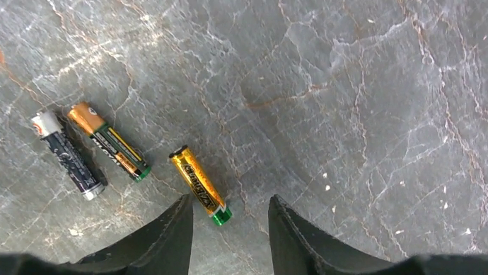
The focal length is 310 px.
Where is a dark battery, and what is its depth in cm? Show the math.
Pixel: (47, 125)
Edge pixels: (38, 113), (95, 195)
Span in pixels = √((95 - 38)² + (195 - 113)²) = 100 px
Physical span ≈ 4.2 cm
Depth = focal length · physical span / span in pixels = 310 · 4.2 / 100 = 13.0 cm
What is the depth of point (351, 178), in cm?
16.6
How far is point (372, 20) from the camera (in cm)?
14.7
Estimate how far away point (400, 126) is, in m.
0.163
